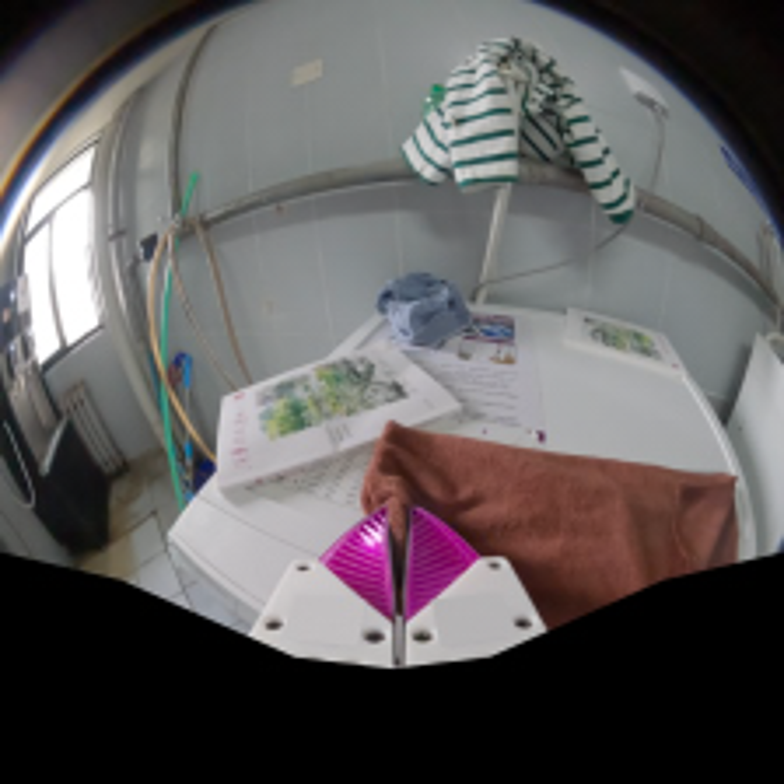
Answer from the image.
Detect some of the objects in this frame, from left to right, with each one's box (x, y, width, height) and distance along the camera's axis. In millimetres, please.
- metal pipe: [200, 158, 584, 150], 447 mm
- white book: [217, 346, 245, 144], 311 mm
- blue denim hat: [378, 273, 94, 73], 451 mm
- white book: [564, 308, 118, 66], 434 mm

